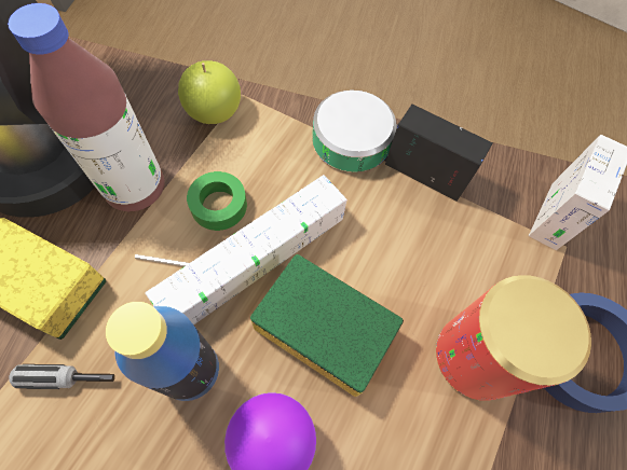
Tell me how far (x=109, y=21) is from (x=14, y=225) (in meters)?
1.338

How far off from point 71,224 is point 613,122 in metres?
1.508

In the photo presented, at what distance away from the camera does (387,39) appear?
1.483 meters

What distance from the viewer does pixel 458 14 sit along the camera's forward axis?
1.546m

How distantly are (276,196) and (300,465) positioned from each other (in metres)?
0.249

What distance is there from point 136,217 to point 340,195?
20.0cm

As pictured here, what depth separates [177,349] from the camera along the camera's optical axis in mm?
275

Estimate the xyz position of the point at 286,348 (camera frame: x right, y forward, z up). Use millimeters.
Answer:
(-23, 379, -96)

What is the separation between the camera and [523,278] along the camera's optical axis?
311 mm

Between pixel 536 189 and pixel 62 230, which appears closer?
pixel 62 230

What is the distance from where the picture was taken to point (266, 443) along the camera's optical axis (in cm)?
29.9

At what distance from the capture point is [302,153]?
0.481 metres

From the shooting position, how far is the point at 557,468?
1.184ft

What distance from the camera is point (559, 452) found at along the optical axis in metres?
0.366

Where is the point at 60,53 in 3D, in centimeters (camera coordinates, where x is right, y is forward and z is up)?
(-16.4, 29.5, 11.8)

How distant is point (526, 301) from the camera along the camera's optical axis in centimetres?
30.4

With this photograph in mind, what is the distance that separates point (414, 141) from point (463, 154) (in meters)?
0.046

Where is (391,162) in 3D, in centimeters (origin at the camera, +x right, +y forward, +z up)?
(8.0, 47.0, 7.5)

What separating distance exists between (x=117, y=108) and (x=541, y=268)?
0.399m
